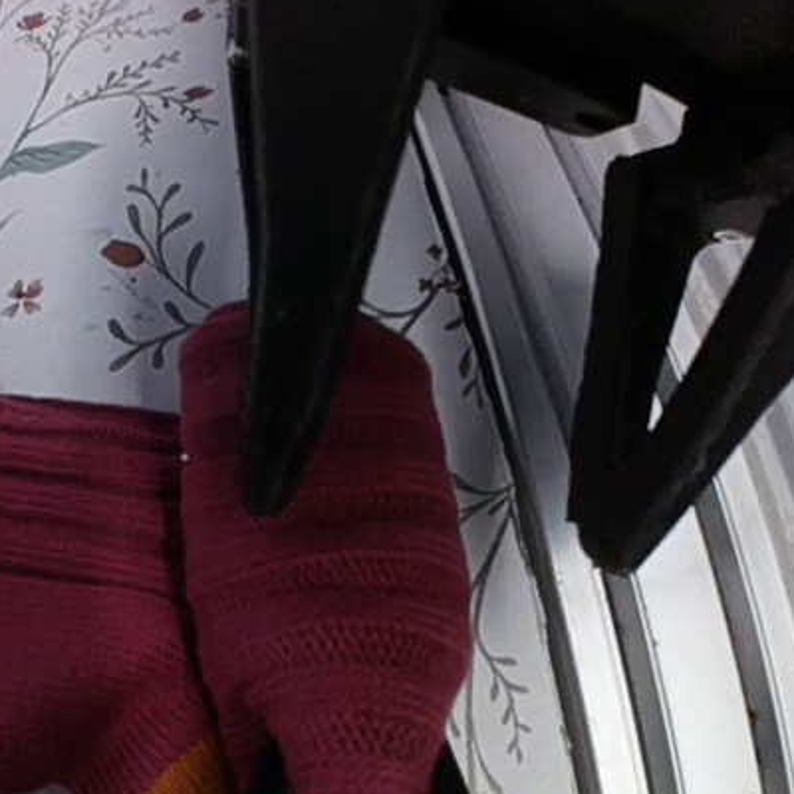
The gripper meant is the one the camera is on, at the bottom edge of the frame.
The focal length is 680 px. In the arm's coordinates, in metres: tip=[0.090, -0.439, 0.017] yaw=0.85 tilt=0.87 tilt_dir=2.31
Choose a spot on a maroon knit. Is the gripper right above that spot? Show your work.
Maroon knit: at (328, 606)
Where the gripper would land: (344, 746)
Offset right in the image ≈ -0.006 m
Offset up in the image ≈ 0.020 m
Image right, in the arm's axes = (cos(yaw), sin(yaw)) = (cos(0.85), sin(0.85)) = (0.660, 0.751)
Image up, in the arm's axes = (-sin(yaw), cos(yaw)) = (-0.751, 0.660)
Move = offset right · image right + offset up · image up = -0.006 · (0.660, 0.751) + 0.020 · (-0.751, 0.660) = (-0.019, 0.009) m
Target = tip + move = (0.090, -0.439) + (-0.019, 0.009) = (0.071, -0.430) m
Distance to move = √((-0.019)² + 0.009²) = 0.021 m
Lined up (within 0.02 m)? 0.021 ≥ 0.02, so no
